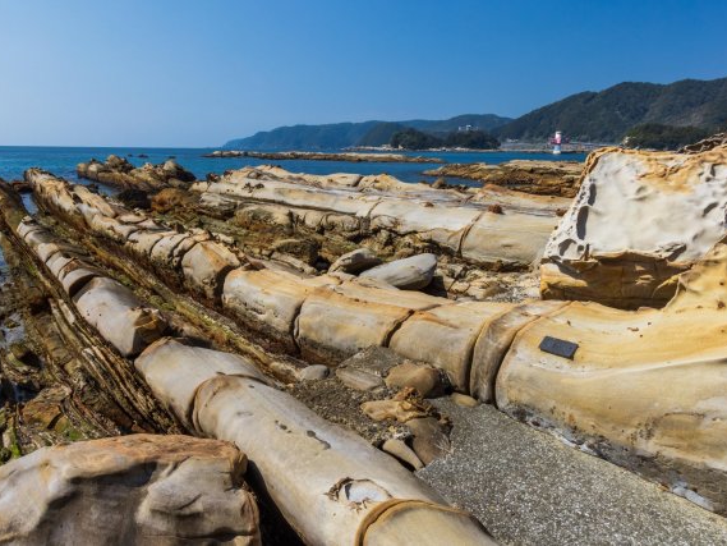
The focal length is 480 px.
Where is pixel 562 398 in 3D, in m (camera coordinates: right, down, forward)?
(1.81, 1.14, 4.31)

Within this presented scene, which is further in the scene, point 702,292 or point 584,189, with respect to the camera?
point 584,189

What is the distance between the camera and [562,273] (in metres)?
6.53

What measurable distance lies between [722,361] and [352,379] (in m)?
3.51

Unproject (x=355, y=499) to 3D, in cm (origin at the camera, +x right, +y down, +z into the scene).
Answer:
(-5, 160, 339)

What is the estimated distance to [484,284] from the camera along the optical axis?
30.6 feet

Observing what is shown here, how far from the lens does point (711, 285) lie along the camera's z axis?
4187mm

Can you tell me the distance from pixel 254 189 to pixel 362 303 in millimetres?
12980

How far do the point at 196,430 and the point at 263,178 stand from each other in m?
17.1

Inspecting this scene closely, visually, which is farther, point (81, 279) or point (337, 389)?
point (81, 279)

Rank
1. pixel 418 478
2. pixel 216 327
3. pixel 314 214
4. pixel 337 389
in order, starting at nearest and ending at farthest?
pixel 418 478
pixel 337 389
pixel 216 327
pixel 314 214

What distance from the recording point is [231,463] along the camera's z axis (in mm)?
3566

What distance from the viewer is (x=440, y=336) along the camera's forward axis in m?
5.57

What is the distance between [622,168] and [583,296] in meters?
1.84

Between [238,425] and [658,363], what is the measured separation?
369cm

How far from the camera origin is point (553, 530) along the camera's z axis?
3.45 meters

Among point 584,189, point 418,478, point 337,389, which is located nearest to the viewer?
point 418,478

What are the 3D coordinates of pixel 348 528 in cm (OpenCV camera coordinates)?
(-10, 172, 323)

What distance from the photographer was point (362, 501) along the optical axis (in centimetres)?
336

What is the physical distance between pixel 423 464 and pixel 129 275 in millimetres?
10694

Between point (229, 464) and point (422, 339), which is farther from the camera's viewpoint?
point (422, 339)

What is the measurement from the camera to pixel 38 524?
289cm

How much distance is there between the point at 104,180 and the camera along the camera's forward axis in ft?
133
